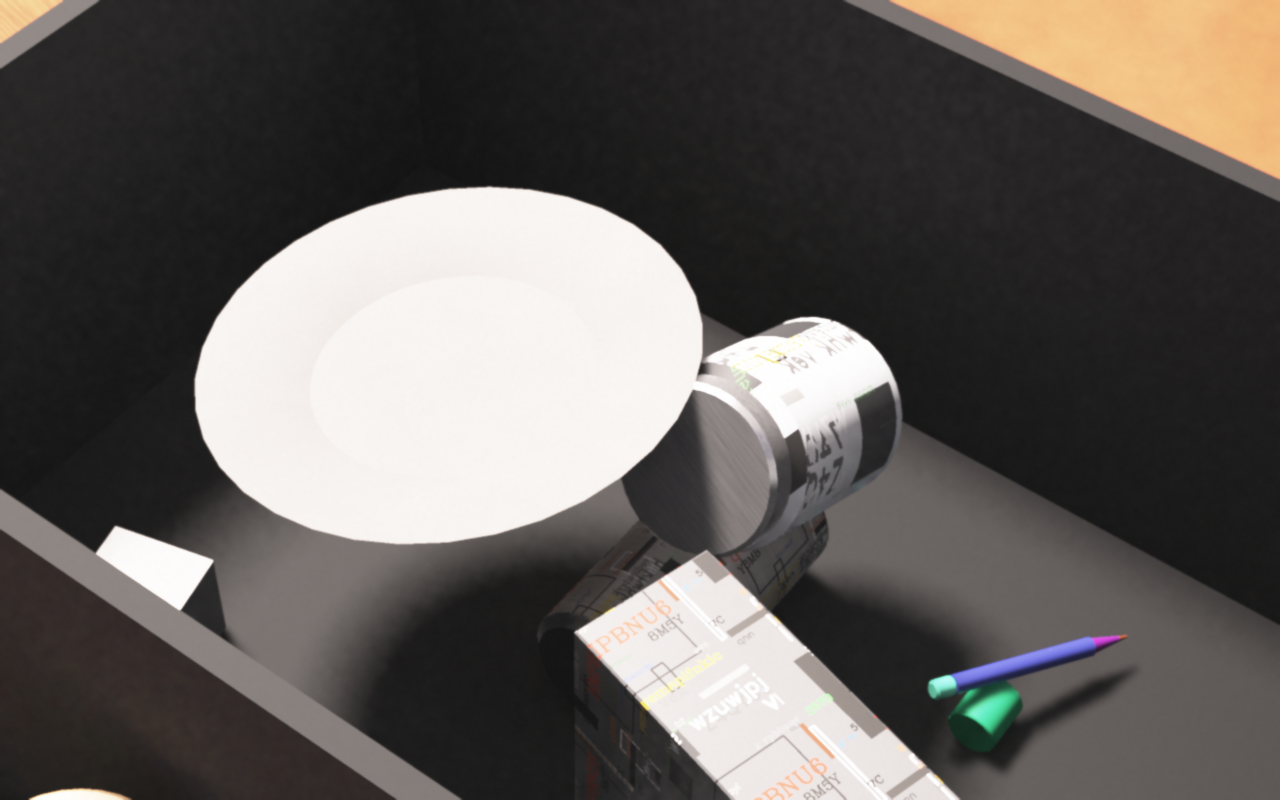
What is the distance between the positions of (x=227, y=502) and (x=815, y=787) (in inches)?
14.57

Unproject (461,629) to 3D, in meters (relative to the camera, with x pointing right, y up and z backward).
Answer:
(-0.076, -0.097, -0.975)

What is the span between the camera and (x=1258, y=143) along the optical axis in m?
2.48

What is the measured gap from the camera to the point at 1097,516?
101.5 cm

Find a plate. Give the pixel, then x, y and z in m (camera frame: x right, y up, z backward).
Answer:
(448,365), at (-0.073, 0.013, -0.876)

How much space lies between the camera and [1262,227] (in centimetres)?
85.6

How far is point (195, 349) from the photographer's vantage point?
1.08 metres

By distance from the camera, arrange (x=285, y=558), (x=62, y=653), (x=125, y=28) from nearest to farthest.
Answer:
(x=62, y=653)
(x=125, y=28)
(x=285, y=558)

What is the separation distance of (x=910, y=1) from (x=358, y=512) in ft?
6.31

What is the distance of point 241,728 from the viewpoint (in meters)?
0.71

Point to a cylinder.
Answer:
(985, 715)

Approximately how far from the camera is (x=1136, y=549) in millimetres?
1011

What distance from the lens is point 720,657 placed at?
782 mm

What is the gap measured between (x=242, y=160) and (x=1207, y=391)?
17.13 inches

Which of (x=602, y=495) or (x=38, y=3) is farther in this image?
(x=38, y=3)

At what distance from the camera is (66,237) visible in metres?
0.96

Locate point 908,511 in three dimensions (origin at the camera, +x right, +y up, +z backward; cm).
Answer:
(11.9, -5.0, -102.3)

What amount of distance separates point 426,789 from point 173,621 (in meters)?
0.10

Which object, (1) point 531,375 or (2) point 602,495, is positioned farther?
(2) point 602,495
